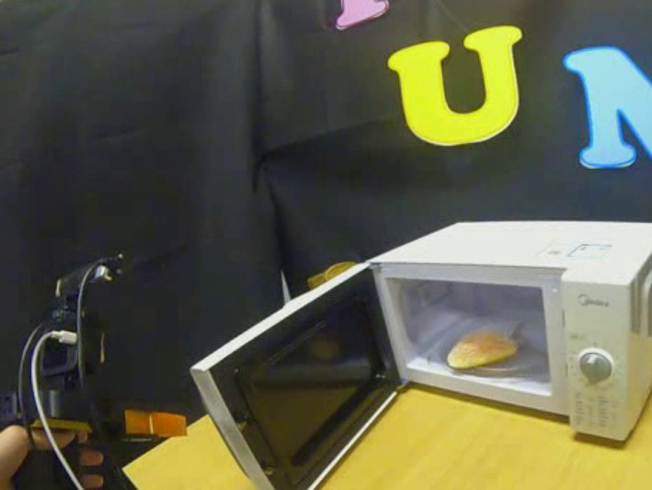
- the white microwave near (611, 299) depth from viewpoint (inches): 15.6
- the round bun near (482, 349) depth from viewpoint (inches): 26.4
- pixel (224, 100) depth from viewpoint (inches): 51.1
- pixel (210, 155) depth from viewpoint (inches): 51.7
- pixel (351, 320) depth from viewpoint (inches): 26.3
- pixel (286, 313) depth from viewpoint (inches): 22.7
